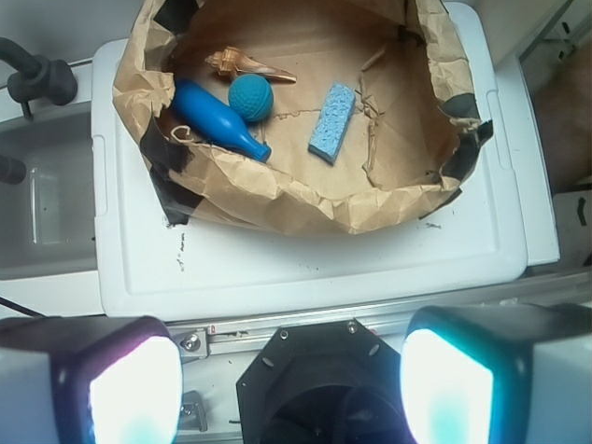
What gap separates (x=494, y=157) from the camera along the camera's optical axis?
310 mm

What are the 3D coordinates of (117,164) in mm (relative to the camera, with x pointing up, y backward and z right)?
(59, -304, -184)

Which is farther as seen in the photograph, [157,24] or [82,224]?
[82,224]

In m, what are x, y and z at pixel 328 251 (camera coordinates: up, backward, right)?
(-0.028, -0.297, 0.031)

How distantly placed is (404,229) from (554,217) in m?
0.163

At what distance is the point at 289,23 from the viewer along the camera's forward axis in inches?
11.77

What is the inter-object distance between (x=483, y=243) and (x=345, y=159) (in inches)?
6.21

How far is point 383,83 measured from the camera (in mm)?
305

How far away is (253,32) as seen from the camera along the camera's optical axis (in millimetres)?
299

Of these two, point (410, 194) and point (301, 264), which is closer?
point (410, 194)

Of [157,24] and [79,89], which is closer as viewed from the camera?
[157,24]

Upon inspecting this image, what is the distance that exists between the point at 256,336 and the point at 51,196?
0.289 m

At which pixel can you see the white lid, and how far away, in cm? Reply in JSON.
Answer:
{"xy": [305, 259], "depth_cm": 29.6}

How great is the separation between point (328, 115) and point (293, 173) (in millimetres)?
62

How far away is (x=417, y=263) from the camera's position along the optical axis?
29.8cm

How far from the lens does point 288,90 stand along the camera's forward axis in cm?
30.4

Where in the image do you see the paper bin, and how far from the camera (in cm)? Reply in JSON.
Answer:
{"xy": [278, 199], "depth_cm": 19.7}

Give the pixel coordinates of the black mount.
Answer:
(319,385)

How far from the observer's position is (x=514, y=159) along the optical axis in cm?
31.4

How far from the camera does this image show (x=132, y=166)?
0.304 m
